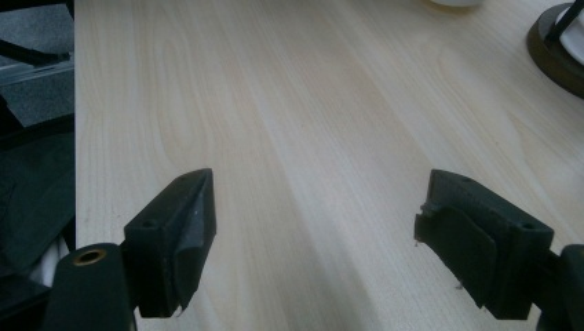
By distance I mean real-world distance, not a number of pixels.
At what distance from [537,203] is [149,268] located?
0.189 m

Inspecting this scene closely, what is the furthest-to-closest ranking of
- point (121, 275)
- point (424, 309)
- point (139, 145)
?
point (139, 145), point (424, 309), point (121, 275)

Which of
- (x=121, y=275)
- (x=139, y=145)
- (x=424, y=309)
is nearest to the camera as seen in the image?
(x=121, y=275)

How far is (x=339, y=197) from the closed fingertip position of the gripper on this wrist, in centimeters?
5.3

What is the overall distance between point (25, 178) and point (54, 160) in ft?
0.084

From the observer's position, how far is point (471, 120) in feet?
0.617

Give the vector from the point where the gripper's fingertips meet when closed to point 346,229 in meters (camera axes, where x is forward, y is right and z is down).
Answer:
(0.040, 0.019, 0.026)

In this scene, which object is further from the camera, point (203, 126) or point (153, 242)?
point (203, 126)

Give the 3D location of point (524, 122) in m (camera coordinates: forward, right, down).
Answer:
(0.188, 0.147, -0.027)

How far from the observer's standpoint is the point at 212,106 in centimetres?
19.3

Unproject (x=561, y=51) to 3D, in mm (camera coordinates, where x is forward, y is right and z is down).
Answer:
(202, 183, -77)

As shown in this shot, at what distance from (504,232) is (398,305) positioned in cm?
8.4

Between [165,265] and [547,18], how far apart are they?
0.965 feet

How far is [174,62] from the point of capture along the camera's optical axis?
0.701 ft

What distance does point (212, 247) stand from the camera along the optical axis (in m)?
0.147

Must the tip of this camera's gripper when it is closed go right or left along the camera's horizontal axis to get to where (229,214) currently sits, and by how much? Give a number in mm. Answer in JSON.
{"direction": "left", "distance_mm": 41}

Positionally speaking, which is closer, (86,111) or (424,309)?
(424,309)

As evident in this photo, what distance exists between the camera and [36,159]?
27.2 centimetres

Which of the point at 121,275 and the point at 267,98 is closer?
the point at 121,275

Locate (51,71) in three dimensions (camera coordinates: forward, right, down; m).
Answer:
(1.085, -0.875, -0.345)

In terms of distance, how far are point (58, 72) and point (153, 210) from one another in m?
1.346

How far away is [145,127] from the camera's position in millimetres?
185

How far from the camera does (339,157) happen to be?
0.571ft

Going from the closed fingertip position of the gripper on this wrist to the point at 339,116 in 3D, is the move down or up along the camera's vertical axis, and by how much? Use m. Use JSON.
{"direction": "up", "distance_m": 0.037}

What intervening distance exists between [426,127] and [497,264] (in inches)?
5.16

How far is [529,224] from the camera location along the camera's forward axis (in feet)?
0.213

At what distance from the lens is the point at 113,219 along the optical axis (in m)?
0.154
